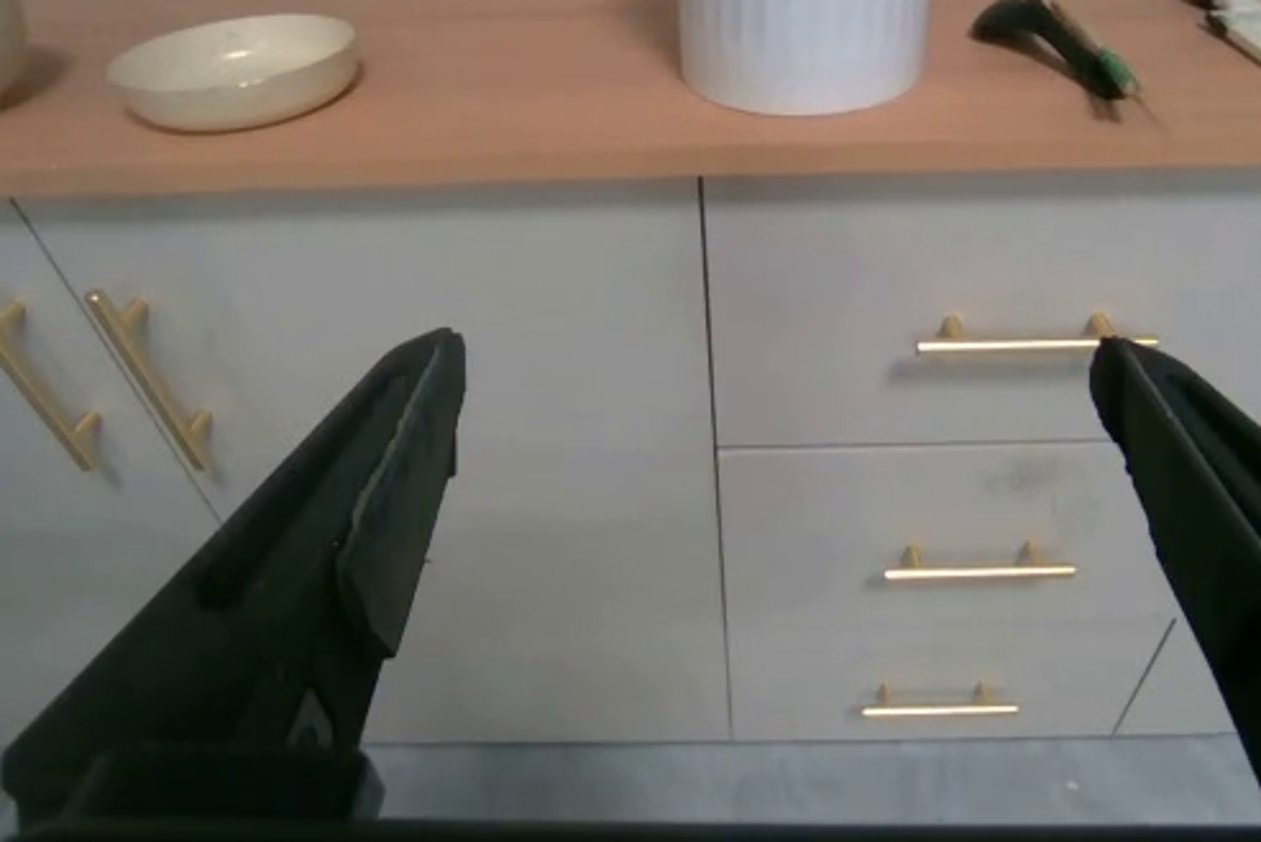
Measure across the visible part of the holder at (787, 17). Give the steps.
True size ≈ 14.2 cm
Edges: (679, 17), (927, 17)
Apparent size = 927 − 679 = 248 px
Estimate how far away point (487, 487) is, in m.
0.633
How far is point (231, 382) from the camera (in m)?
0.556
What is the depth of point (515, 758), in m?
0.918
